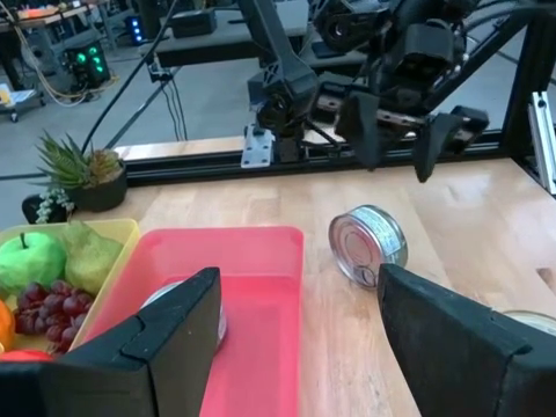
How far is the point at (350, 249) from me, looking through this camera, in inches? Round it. 16 in
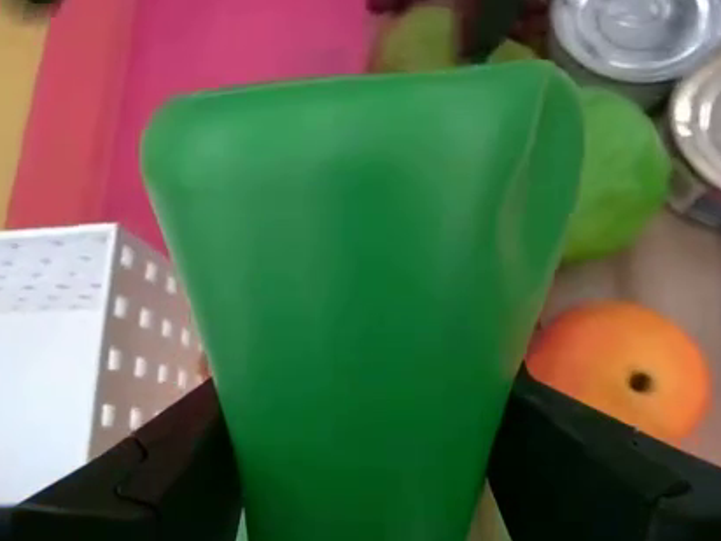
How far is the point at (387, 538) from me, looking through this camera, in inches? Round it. 3 in
